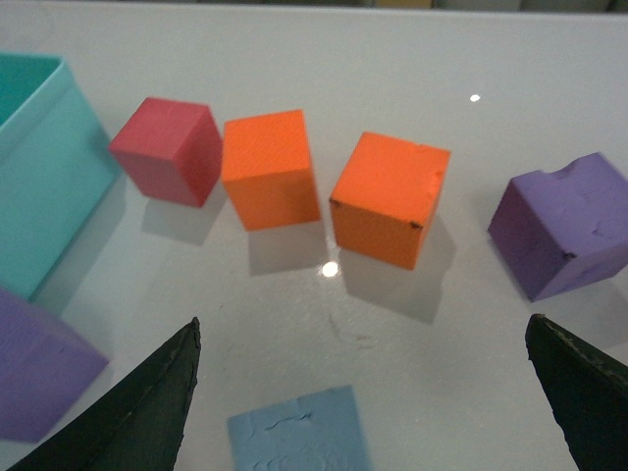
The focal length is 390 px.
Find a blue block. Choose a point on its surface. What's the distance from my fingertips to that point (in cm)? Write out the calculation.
Where the fingertips would meet: pixel (345, 328), depth ≈ 10.0 cm
Blue block: pixel (299, 430), depth ≈ 17.5 cm
Forward = object depth - fingertip depth = 17.5 - 10.0 = 7.5 cm
Right of the fingertips ≈ -1.4 cm
Down from the fingertips ≈ 6.3 cm
Straight-line distance = √(forward² + right² + down²) = √(7.5² + (-1.4)² + 6.3²) = 9.9 cm
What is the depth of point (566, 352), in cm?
8.4
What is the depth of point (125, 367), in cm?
27.1
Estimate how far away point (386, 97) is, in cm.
37.7
